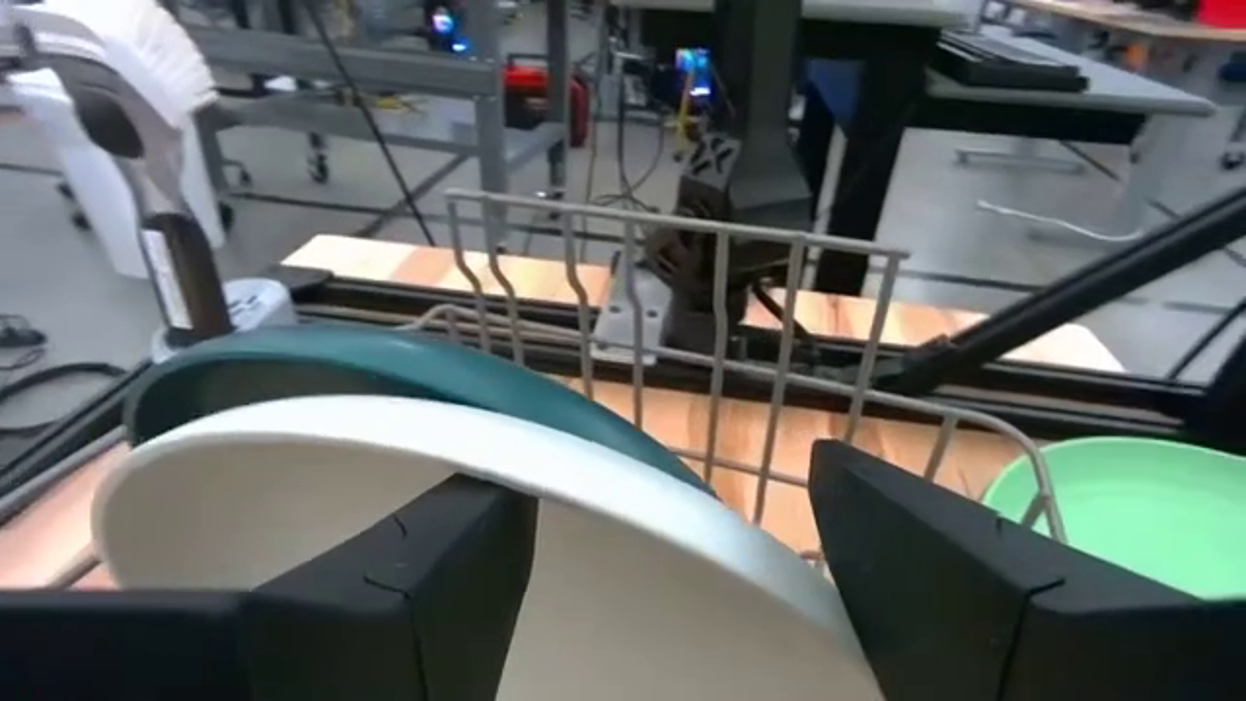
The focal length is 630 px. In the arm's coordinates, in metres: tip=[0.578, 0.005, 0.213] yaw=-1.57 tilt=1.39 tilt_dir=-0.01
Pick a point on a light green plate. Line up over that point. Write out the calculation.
Light green plate: pixel (1149, 493)
Spot straight below the gripper: below the picture
Offset right in the picture ≈ 0.285 m
Offset up in the picture ≈ 0.177 m
Picture right, in the arm's axes = (cos(yaw), sin(yaw)) = (cos(-1.57), sin(-1.57)) = (0.001, -1.000)
Picture up, in the arm's axes = (-sin(yaw), cos(yaw)) = (1.000, 0.001)
Move = offset right × picture right + offset up × picture up = 0.285 × (0.001, -1.000) + 0.177 × (1.000, 0.001) = (0.177, -0.285) m
Target = tip + move = (0.578, 0.005) + (0.177, -0.285) = (0.755, -0.280) m
Distance to move = √(0.177² + (-0.285)²) = 0.335 m
Lined up already (within 0.02 m)? 0.335 ≥ 0.02, so no
